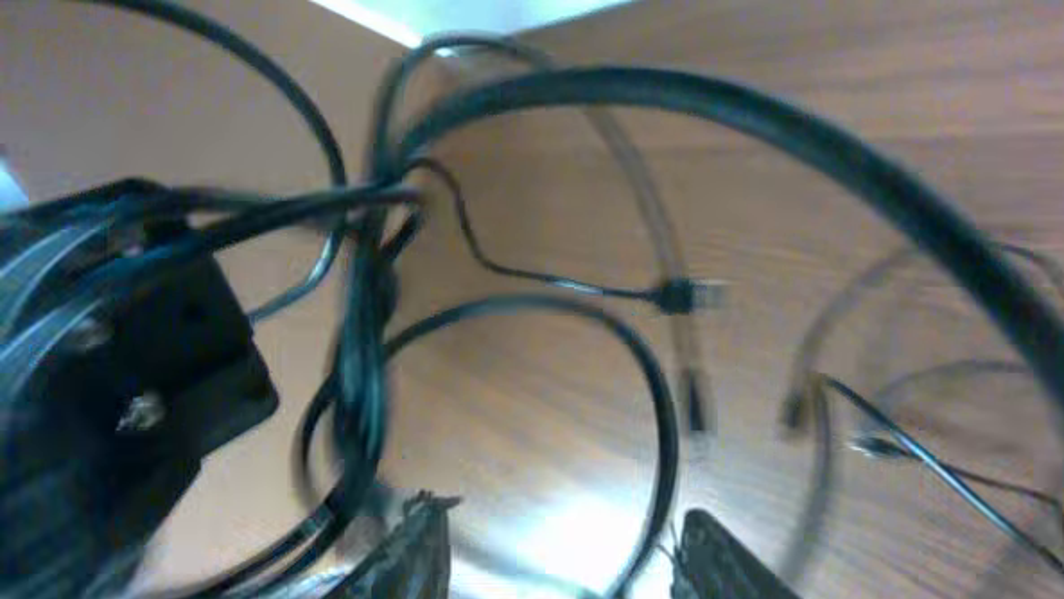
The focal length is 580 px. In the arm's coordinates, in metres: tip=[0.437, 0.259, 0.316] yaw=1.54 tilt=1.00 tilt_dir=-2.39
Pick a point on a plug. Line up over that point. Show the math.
Plug: at (691, 293)
Spot straight below the gripper: (1018, 475)
Gap right in the image ≈ -0.205 m
Gap up in the image ≈ 0.140 m
Image right, in the arm's axes = (cos(yaw), sin(yaw)) = (cos(1.54), sin(1.54)) = (0.031, 1.000)
Image up, in the arm's axes = (-sin(yaw), cos(yaw)) = (-1.000, 0.031)
Move = gap right * image right + gap up * image up = -0.205 * (0.031, 1.000) + 0.140 * (-1.000, 0.031) = (-0.146, -0.201) m
New position = tip + move = (0.437, 0.259) + (-0.146, -0.201) = (0.291, 0.058) m
Distance to move = sqrt((-0.146)^2 + (-0.201)^2) = 0.248 m
Lined up to begin with (within 0.02 m)? 0.248 >= 0.02, so no
